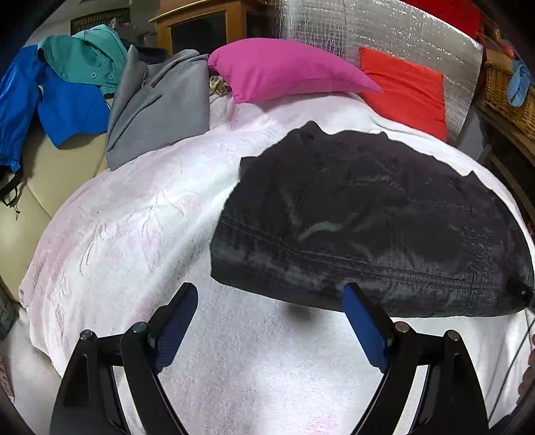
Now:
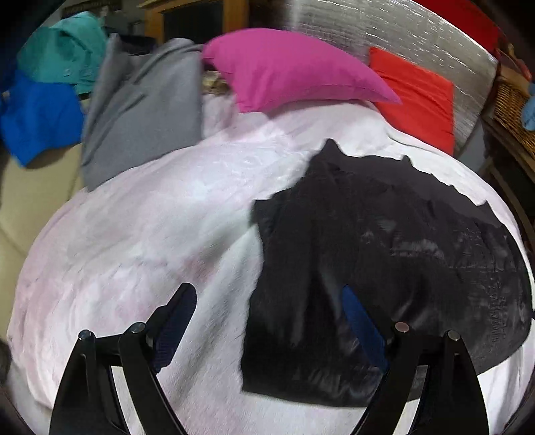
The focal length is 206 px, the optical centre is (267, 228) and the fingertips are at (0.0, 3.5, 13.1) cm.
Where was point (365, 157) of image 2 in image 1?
[341, 132]
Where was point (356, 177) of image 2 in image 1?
[325, 142]
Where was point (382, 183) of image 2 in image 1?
[348, 145]
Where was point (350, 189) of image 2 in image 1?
[317, 149]
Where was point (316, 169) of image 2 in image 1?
[290, 136]
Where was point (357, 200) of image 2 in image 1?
[322, 153]
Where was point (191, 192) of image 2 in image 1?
[196, 162]
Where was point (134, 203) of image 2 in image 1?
[150, 174]
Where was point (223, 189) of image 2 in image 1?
[220, 158]
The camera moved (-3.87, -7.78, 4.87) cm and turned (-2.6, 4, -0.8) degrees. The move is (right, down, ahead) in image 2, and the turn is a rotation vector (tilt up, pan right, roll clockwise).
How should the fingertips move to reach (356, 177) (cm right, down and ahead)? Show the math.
Same point in image 1: (325, 142)
Lens distortion: too large to triangulate
Depth ≈ 23.0 cm
Right of the camera ≈ 10.9 cm
Down from the camera ≈ -6.3 cm
From the fingertips = (right, down, depth) − fingertips = (10.9, -6.3, 23.0) − (0.0, 3.5, 13.1) = (10.9, -9.8, 9.9) cm
Is that point where the fingertips would close? no
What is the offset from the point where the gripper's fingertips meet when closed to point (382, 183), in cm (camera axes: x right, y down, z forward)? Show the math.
Same point in image 1: (348, 145)
Lens distortion: significant, but it mostly cancels in the depth
Corrected for the turn = (348, 145) rotated by (2.6, -4, 0.8) degrees = (334, 137)
Shift in x = 334 − 382 = -48 px
Pixels from centre = 334 − 267 = 67 px
Depth = (focal length × move right − pixels from centre × move ahead) ÷ shift = (206 × (-3.87) − 67 × 4.87) ÷ (-48) = (-797.22 − 326.29) ÷ (-48) = -1123.51 ÷ (-48) = 23.4 cm
Right of the camera ≈ 15.0 cm
Down from the camera ≈ -5.9 cm
From the fingertips = (right, down, depth) − fingertips = (15.0, -5.9, 23.4) − (0.0, 3.5, 13.1) = (15.0, -9.4, 10.3) cm
Is that point where the fingertips would close? no
